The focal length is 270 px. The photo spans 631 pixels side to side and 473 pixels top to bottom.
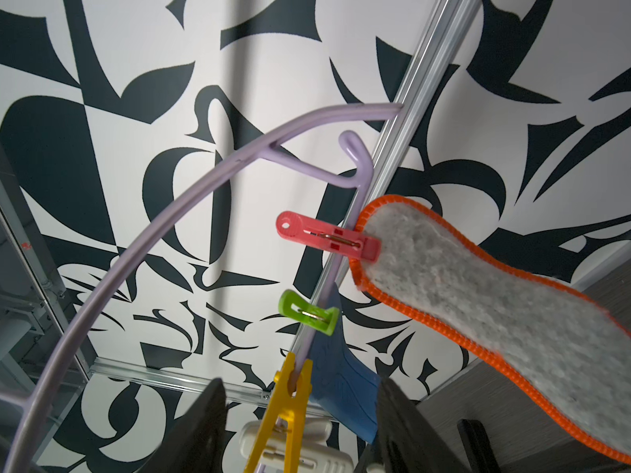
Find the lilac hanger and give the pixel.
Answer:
[170, 213]

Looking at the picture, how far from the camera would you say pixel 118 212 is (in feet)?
1.400

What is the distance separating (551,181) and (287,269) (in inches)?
16.38

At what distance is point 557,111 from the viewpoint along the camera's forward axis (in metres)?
0.329

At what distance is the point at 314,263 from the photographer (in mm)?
480

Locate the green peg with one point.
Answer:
[308,316]

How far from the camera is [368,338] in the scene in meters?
0.625

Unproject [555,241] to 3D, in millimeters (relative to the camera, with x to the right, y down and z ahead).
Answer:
(380, 7, 436)

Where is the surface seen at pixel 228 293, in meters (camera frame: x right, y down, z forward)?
(-0.181, 0.109, 0.537)

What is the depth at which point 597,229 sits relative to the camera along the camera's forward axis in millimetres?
419

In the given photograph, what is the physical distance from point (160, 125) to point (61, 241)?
12.68 inches

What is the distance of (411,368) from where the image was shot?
69.1cm

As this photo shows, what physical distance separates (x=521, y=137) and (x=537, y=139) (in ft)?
0.065

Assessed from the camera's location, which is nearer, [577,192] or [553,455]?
[577,192]

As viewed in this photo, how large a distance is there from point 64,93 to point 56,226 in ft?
0.788

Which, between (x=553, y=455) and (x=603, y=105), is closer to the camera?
(x=603, y=105)

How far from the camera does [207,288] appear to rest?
1.740ft

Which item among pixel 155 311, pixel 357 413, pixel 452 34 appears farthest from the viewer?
pixel 155 311

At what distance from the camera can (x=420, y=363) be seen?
2.213 feet
